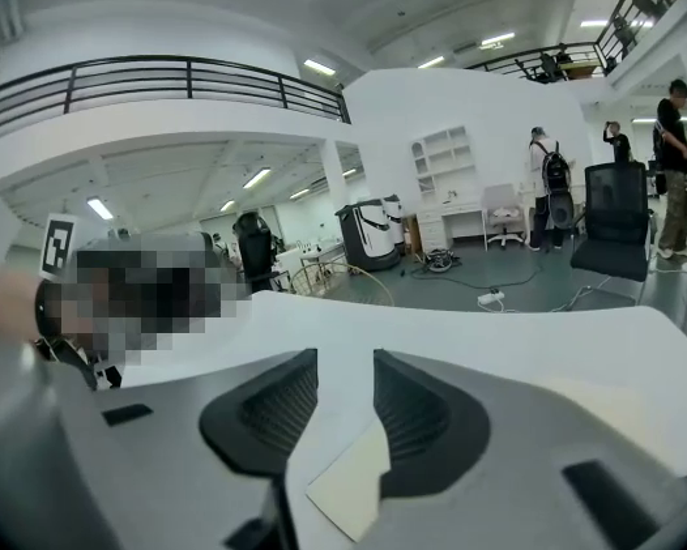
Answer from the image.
Q: How far is the point at 337,203 from where the picture was taken?
(A) 5.4 ft
(B) 23.6 ft
(C) 49.5 ft
(D) 11.2 ft
A: D
Q: Is the point at 368,171 farther from the camera than the point at 527,286, or is it the other way around?
(A) the point at 368,171
(B) the point at 527,286
A: A
Q: the point at 508,169 further than 4 ft from cam
(A) Yes
(B) No
A: A
Q: Range to the point at 260,160?
(A) 11.7 ft
(B) 7.5 ft
(C) 4.9 ft
(D) 3.1 ft
A: A
Q: What is the distance between the camera and the point at 259,233?
(A) 4.5 ft
(B) 2.4 ft
(C) 1.3 ft
(D) 0.7 ft
A: A
Q: what depth is the point at 452,131 at
(A) 22.2 ft
(B) 13.2 ft
(C) 7.9 ft
A: C
Q: What's the length of the vector from the point at 368,171 to the point at 452,131?
(A) 2.9 ft
(B) 5.7 ft
A: B
